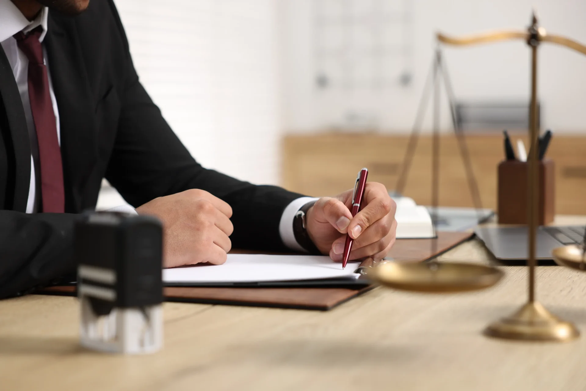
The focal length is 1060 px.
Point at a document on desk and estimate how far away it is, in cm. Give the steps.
Position in the image: (261, 269)
Endpoints: (163, 273), (358, 264)
Size in the image = sqrt((358 - 163)^2 + (273 - 264)^2) = 195 px
Actual size: about 24.7 cm
Distance from the camera = focal length * actual size / size in the image = 1060 * 24.7 / 195 = 134.3 cm
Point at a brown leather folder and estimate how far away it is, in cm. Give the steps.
Position in the image: (294, 294)
Endpoints: (43, 294), (470, 235)
Size in the image = sqrt((470 - 43)^2 + (294 - 235)^2) = 431 px
Actual size: about 49.7 cm
Distance from the camera = focal length * actual size / size in the image = 1060 * 49.7 / 431 = 122.2 cm
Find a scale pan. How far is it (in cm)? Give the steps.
Position in the image: (435, 276)
Endpoints: (367, 275), (501, 277)
Size in the image = sqrt((501 - 367)^2 + (277 - 275)^2) = 134 px
Actual size: about 13.1 cm
Distance from the camera = focal length * actual size / size in the image = 1060 * 13.1 / 134 = 103.6 cm
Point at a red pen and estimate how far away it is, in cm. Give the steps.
Position in the image: (354, 209)
Endpoints: (343, 268), (364, 168)
Size in the image = sqrt((364 - 343)^2 + (268 - 168)^2) = 102 px
Actual size: about 14.2 cm
Distance from the camera = focal length * actual size / size in the image = 1060 * 14.2 / 102 = 147.6 cm
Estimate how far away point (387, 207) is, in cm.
145.3
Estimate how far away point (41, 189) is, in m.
1.684
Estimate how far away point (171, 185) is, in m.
1.935
